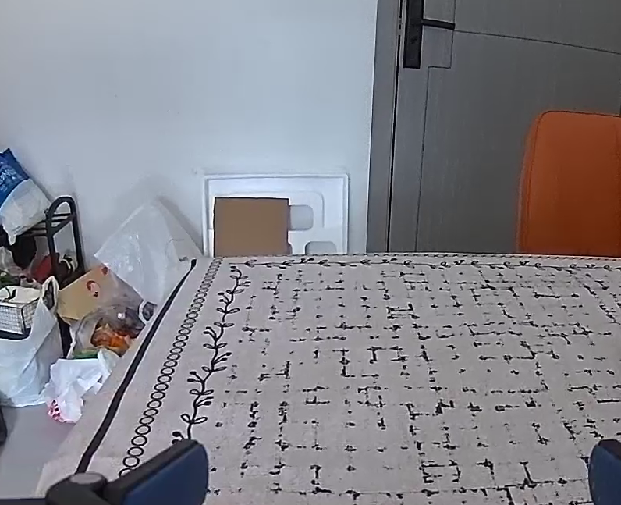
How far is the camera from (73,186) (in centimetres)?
189.1

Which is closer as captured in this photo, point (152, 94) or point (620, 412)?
point (620, 412)

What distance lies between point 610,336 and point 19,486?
1419 millimetres

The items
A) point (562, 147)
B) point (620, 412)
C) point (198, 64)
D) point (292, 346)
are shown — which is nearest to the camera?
point (620, 412)

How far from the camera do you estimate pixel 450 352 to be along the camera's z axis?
46.0 centimetres

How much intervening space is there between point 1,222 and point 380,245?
1.262 m

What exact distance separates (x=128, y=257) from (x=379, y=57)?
0.979 metres

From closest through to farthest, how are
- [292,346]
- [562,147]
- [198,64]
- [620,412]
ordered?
[620,412] → [292,346] → [562,147] → [198,64]

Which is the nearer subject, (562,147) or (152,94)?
(562,147)

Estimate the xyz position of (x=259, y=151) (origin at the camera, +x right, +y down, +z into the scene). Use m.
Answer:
(-0.168, -0.322, 1.846)

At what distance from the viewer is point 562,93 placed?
173.9cm

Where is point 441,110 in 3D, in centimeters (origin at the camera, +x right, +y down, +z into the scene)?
(40.5, -45.6, 177.5)

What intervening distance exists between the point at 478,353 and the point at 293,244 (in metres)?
1.474

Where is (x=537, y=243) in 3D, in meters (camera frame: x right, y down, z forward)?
(0.341, -0.017, 0.834)

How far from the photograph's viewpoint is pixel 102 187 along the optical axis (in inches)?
74.51

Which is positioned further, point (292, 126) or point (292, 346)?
point (292, 126)

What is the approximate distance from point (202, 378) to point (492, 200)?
5.269ft

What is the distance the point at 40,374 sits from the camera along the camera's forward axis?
160.2cm

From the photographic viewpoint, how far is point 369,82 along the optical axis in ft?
5.779

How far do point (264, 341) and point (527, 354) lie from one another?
0.223m

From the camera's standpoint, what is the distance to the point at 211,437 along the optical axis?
0.367 m

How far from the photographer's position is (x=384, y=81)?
1751mm

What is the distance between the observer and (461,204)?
1.872 meters
